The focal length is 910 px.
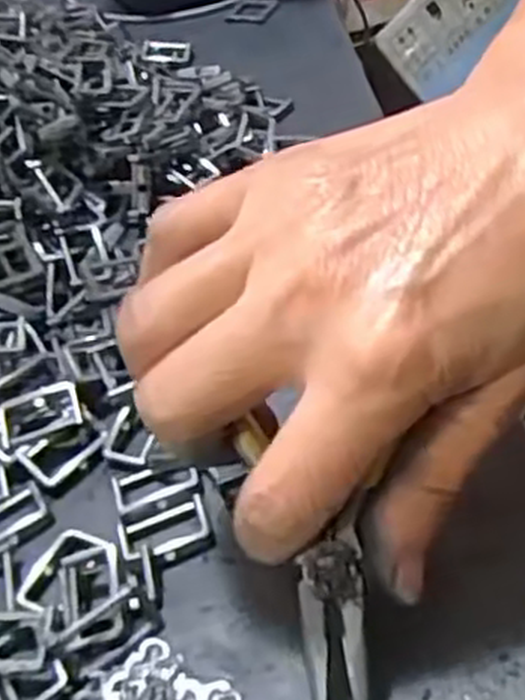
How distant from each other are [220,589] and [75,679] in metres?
0.04

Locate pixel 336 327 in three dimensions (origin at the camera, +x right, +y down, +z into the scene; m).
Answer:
(0.016, -0.005, 0.196)

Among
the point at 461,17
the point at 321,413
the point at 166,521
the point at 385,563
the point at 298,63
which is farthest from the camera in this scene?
the point at 461,17

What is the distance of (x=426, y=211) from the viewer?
20.0 cm

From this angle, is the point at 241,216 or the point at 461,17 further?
the point at 461,17

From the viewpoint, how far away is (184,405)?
211 millimetres

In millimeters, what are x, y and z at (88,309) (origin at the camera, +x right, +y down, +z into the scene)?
(-63, -16, 345)

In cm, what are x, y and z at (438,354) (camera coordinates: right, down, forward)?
(3.8, 0.1, 19.2)

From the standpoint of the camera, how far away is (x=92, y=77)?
40.3cm

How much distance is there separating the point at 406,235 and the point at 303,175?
0.107ft

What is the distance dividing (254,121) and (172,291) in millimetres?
213

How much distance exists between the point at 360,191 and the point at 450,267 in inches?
1.15

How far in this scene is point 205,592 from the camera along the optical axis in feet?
0.85

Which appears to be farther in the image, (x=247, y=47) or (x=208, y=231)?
(x=247, y=47)

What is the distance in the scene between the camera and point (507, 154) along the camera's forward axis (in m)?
0.20

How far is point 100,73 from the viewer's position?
40.3cm

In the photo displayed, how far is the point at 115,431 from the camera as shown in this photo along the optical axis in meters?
0.30

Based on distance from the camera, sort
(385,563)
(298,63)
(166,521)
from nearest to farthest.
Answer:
1. (385,563)
2. (166,521)
3. (298,63)

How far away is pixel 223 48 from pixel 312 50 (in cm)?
4.9

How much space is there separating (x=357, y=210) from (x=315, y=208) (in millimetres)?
11

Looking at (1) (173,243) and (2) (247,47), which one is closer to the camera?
(1) (173,243)

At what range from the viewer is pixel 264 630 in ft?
0.82

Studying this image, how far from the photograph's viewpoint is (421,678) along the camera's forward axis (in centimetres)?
22.9
